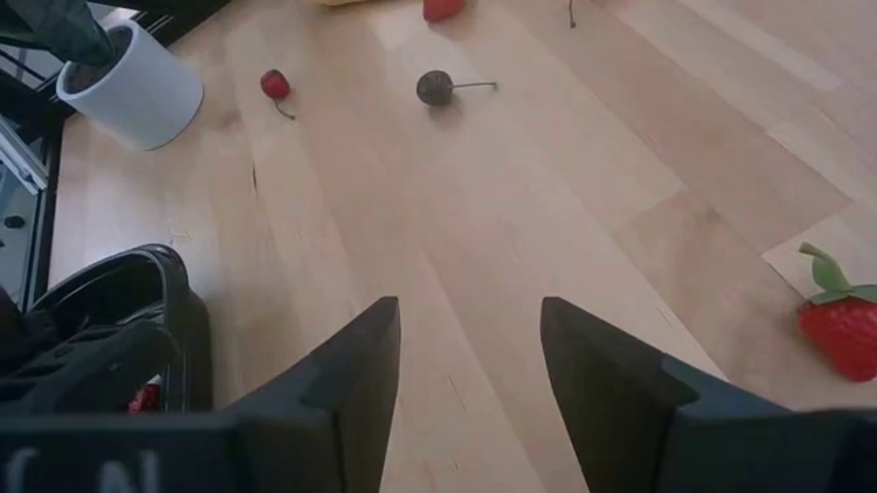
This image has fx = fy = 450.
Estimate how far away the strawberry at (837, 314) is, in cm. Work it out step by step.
Physical size ≈ 4.3 cm
Edge pixels: (837, 262), (837, 371)
Size in the image = 371 − 262 = 109 px
Distance = focal length × physical size ÷ size in the image = 450 × 4.3 ÷ 109 = 17.8 cm
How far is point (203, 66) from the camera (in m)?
0.47
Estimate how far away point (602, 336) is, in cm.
8.2
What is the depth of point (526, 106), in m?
0.29
